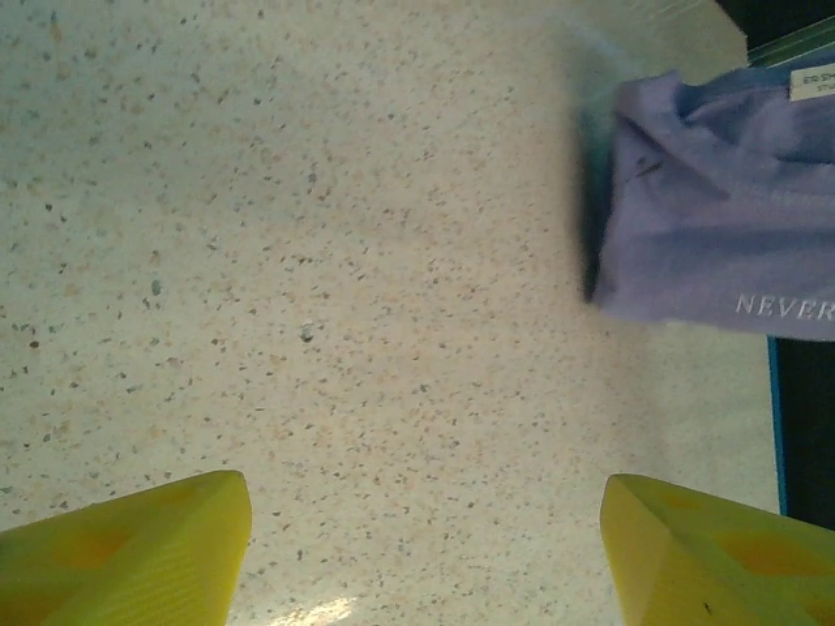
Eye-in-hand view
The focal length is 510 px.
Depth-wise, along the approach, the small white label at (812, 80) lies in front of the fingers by 26 cm.
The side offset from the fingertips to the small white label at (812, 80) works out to 22 cm to the right.
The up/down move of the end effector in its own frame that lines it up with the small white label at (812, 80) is 6 cm up.
